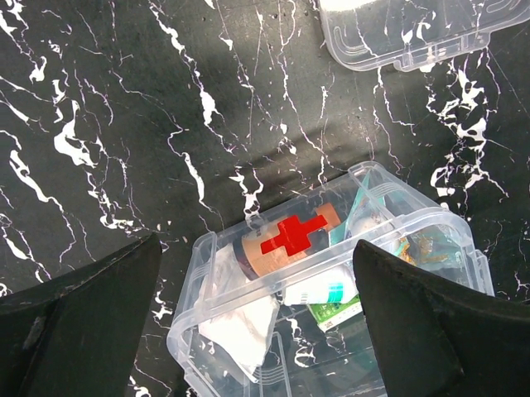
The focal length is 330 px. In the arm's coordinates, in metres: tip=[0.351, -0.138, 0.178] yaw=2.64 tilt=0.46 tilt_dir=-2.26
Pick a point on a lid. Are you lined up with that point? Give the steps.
Lid: pixel (370, 33)
Going straight down, the gripper lands at: (242, 150)
Gap right in the picture ≈ 0.106 m
Gap up in the picture ≈ 0.097 m
Picture right, in the arm's axes = (cos(yaw), sin(yaw)) = (cos(2.64), sin(2.64)) = (-0.877, 0.481)
Picture up, in the arm's axes = (-sin(yaw), cos(yaw)) = (-0.481, -0.877)
Move = gap right × picture right + gap up × picture up = 0.106 × (-0.877, 0.481) + 0.097 × (-0.481, -0.877) = (-0.140, -0.034) m
New position = tip + move = (0.351, -0.138) + (-0.140, -0.034) = (0.211, -0.172) m
Distance to move = √((-0.140)² + (-0.034)²) = 0.144 m
Lined up (within 0.02 m)? 0.144 ≥ 0.02, so no
